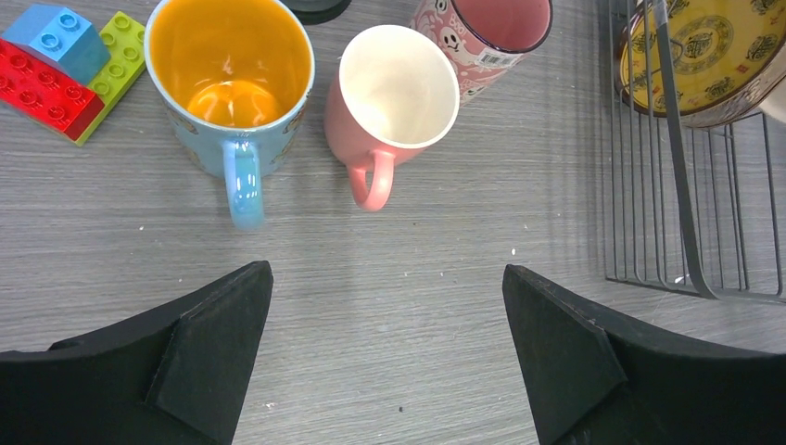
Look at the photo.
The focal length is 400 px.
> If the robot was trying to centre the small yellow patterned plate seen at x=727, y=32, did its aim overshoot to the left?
yes
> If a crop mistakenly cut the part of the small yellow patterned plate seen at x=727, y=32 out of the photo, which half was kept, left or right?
left
